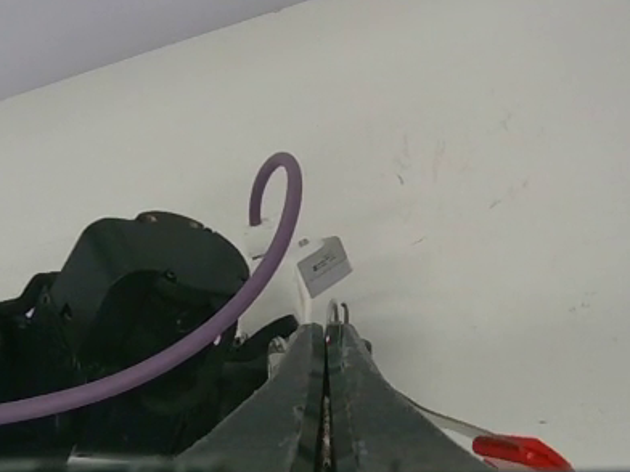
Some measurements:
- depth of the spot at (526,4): 666 mm
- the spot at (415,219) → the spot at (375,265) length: 53 mm
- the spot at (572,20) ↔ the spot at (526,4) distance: 52 mm
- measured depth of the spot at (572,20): 636 mm
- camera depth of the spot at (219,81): 762 mm
